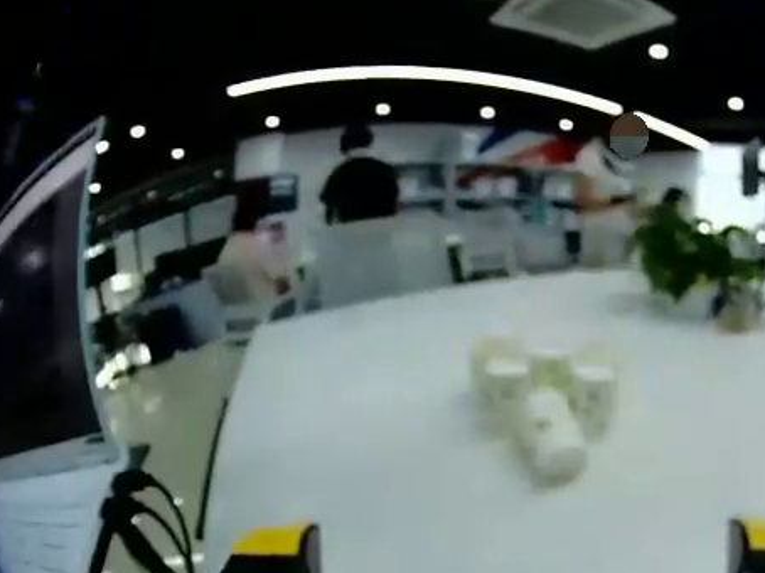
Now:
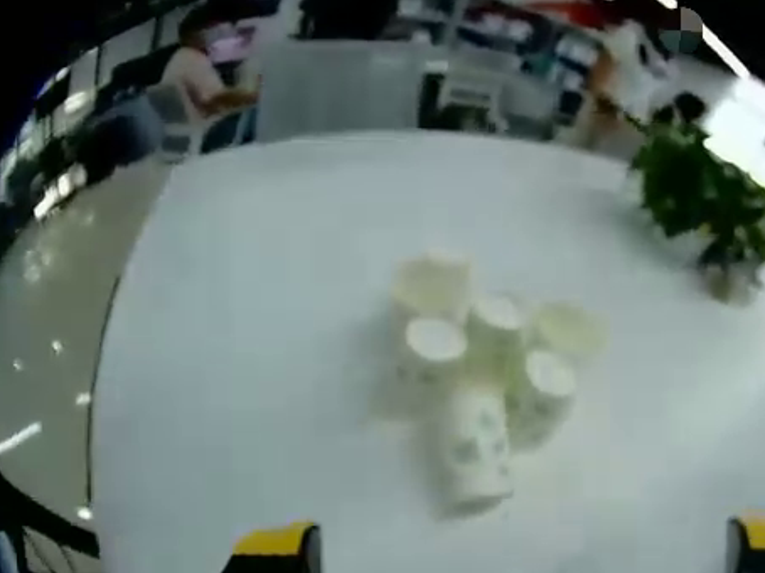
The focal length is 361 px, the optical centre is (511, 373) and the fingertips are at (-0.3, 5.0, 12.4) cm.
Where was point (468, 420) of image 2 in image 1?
[540, 406]
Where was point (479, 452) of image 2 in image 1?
[552, 422]
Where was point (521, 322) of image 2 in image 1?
[568, 353]
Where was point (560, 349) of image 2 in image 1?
[598, 361]
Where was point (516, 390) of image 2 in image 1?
[573, 391]
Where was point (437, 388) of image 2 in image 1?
[514, 400]
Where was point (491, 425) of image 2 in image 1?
[558, 407]
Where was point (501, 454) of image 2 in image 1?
[570, 423]
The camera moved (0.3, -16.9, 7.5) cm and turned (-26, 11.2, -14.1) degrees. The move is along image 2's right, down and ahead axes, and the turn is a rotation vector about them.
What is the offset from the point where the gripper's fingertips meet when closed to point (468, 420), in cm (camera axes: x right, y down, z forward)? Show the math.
In image 1: (540, 406)
Lens distortion: small
Corrected for the turn = (540, 406) rotated by (26, -11.2, 14.1) degrees = (480, 235)
Shift in y = 235 - 420 = -185 px
Pixels from centre = 235 - 373 = -138 px
Depth = (focal length * move down - pixels from centre * move ahead) / shift = (361 * (-16.9) - (-138) * 7.5) / (-185) = (-6100.9 - (-1035)) / (-185) = -5065.9 / (-185) = 27.4 cm
Right of the camera = (x - centre x) * depth / focal length = (468 - 511) * 27.4 / 361 = -3.3 cm
Down from the camera = (y - centre y) * depth / focal length = (420 - 373) * 27.4 / 361 = 3.6 cm
From the fingertips = (right, down, depth) - fingertips = (-3.3, 3.6, 27.4) - (-0.3, 5.0, 12.4) = (-3.0, -1.4, 15.0) cm
Would closing now pinch that exact spot? no
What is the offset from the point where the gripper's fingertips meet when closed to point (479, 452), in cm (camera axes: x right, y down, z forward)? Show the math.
In image 1: (552, 422)
Lens distortion: small
Corrected for the turn = (552, 422) rotated by (26, -11.2, 14.1) degrees = (488, 255)
Shift in y = 255 - 452 = -197 px
Pixels from centre = 255 - 373 = -118 px
Depth = (focal length * move down - pixels from centre * move ahead) / shift = (361 * (-16.9) - (-118) * 7.5) / (-197) = (-6100.9 - (-885)) / (-197) = -5215.9 / (-197) = 26.5 cm
Right of the camera = (x - centre x) * depth / focal length = (479 - 511) * 26.5 / 361 = -2.3 cm
Down from the camera = (y - centre y) * depth / focal length = (452 - 373) * 26.5 / 361 = 5.8 cm
From the fingertips = (right, down, depth) - fingertips = (-2.3, 5.8, 26.5) - (-0.3, 5.0, 12.4) = (-2.0, 0.8, 14.1) cm
Would closing now pinch that exact spot? no
